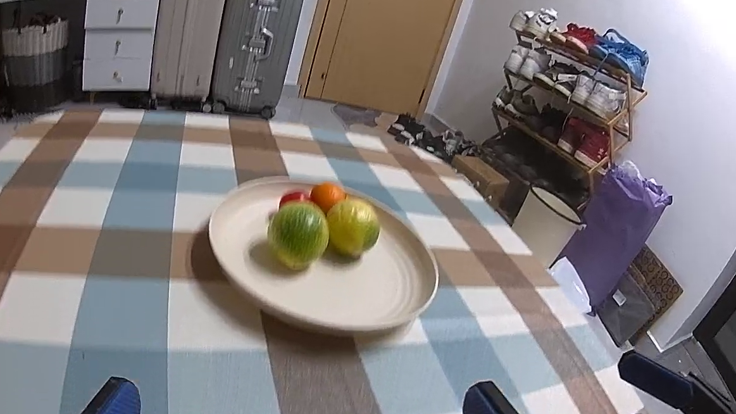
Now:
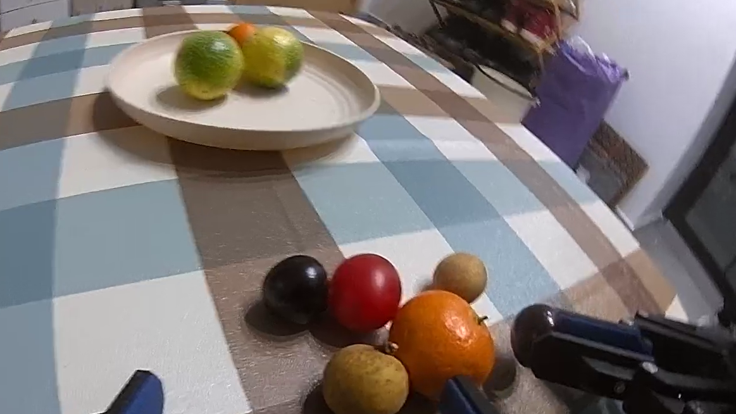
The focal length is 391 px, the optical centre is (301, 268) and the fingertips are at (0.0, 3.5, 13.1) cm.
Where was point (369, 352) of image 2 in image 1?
out of view
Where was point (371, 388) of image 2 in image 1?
out of view
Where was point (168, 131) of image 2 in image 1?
[261, 306]
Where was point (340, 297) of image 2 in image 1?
out of view
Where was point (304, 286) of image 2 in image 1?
out of view
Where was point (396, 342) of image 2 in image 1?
out of view
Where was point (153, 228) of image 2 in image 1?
[248, 395]
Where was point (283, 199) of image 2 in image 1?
[349, 380]
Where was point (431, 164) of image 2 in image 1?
[471, 344]
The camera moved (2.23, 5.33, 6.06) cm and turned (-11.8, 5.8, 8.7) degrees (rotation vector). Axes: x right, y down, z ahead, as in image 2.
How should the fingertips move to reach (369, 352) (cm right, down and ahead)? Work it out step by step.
In image 1: out of view, so can't triangulate
Estimated depth ≈ 12.0 cm
Right of the camera ≈ 2.2 cm
Down from the camera ≈ 2.7 cm
From the fingertips = (right, down, depth) - fingertips = (2.2, 2.7, 12.0) - (0.0, 3.5, 13.1) = (2.2, -0.8, -1.1) cm
If I closed now, would that point be between the fingertips? maybe
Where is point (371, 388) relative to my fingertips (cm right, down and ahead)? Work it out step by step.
In image 1: out of view, so can't triangulate
Estimated depth ≈ 11.5 cm
Right of the camera ≈ 2.1 cm
Down from the camera ≈ 3.7 cm
From the fingertips = (right, down, depth) - fingertips = (2.1, 3.7, 11.5) - (0.0, 3.5, 13.1) = (2.1, 0.2, -1.6) cm
If I closed now, would that point be between the fingertips? maybe
